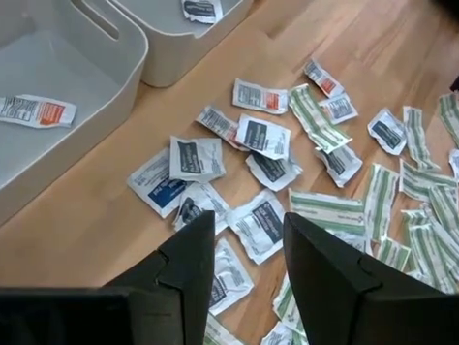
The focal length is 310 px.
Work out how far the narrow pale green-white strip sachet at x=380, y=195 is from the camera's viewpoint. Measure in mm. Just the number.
341

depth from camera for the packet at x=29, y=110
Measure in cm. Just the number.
26.6

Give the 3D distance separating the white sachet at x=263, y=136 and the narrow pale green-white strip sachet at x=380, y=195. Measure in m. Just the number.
0.145

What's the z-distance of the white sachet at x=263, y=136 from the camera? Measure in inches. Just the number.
12.6

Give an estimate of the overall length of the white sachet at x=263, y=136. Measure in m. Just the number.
0.056

